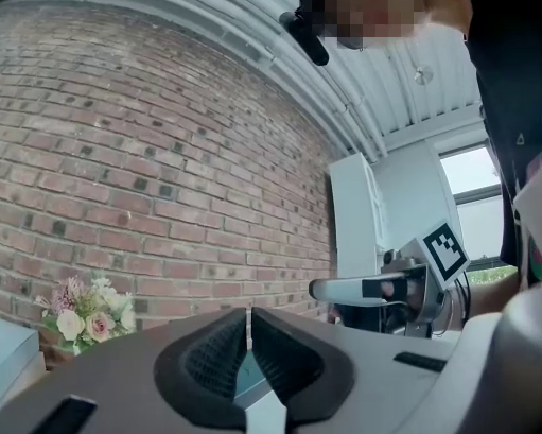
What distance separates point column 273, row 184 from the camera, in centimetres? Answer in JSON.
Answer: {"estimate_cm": 84.3}
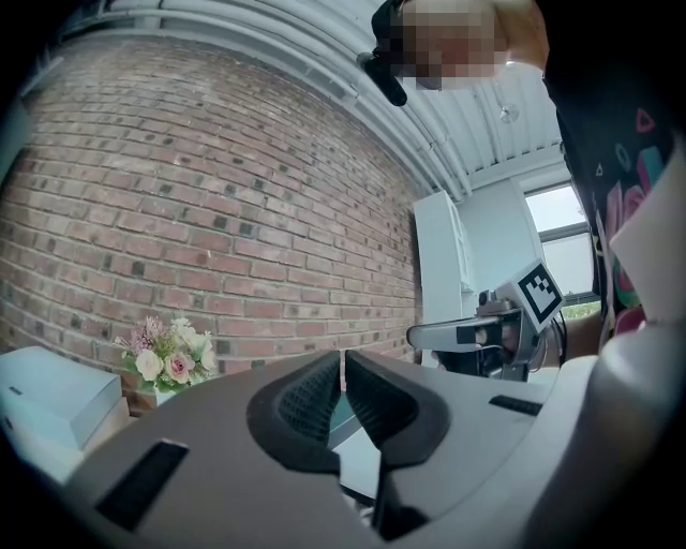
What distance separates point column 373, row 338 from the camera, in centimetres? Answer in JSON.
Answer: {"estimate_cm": 77.3}
